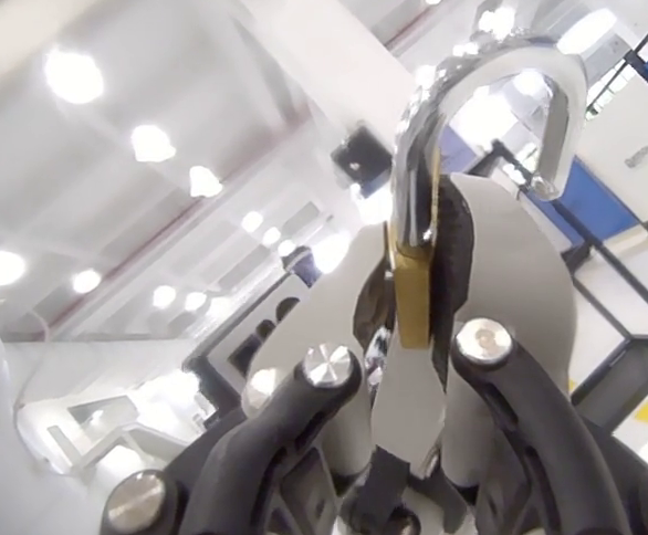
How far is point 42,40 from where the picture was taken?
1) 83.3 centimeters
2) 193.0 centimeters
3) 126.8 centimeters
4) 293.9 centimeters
4
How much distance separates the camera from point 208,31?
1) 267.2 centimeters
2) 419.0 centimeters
2
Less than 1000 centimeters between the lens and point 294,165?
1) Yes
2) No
1
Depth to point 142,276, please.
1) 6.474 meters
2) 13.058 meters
1
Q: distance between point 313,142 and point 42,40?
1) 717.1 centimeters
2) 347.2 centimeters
2
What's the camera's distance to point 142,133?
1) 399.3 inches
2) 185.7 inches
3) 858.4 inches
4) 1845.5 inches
2
